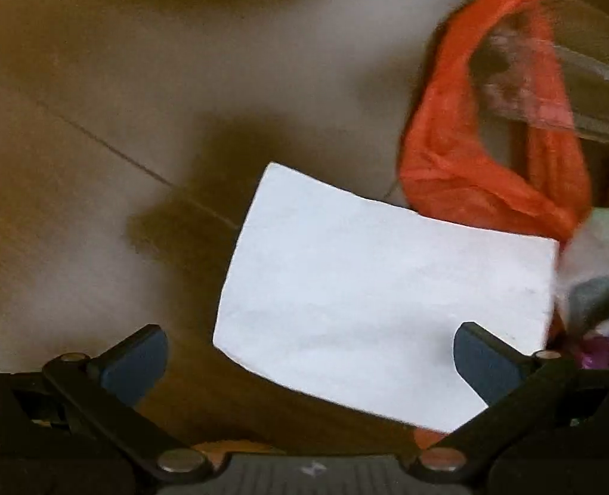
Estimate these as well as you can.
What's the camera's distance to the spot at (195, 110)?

around 17.3 centimetres

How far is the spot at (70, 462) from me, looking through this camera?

around 5.8 centimetres

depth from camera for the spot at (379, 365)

around 16.6 centimetres

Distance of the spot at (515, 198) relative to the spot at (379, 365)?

around 9.2 centimetres

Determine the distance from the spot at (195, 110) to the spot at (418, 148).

around 9.4 centimetres

